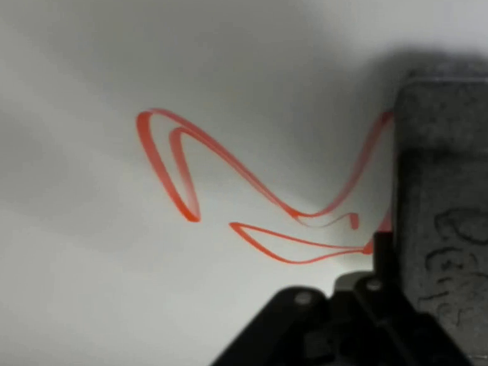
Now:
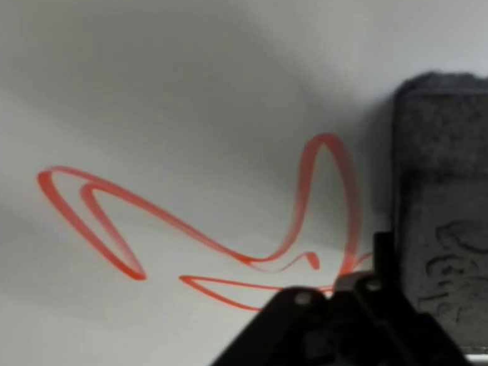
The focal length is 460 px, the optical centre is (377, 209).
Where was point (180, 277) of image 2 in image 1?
[231, 224]
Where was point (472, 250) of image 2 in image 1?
moved
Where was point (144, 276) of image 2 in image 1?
[196, 213]
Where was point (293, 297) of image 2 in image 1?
on the gripper
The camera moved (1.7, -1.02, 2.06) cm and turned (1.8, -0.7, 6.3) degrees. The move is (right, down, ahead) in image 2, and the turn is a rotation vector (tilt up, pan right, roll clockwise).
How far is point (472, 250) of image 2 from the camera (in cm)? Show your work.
In image 1: it moved, so can't triangulate
Estimated depth ~ 12.4 cm
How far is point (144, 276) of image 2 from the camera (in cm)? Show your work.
In image 1: (196, 213)
Lens distortion: small
Corrected for the turn = (196, 213) rotated by (-1.8, 0.7, -6.3) degrees = (205, 247)
Shift in x = 205 - 144 = 61 px
Pixels from centre = 205 - 377 = -172 px
Depth = (focal length * move right - pixels from centre * move ahead) / shift = (460 * 1.7 - (-172) * 2.06) / 61 = (782 - (-354.32)) / 61 = 1136.32 / 61 = 18.6 cm
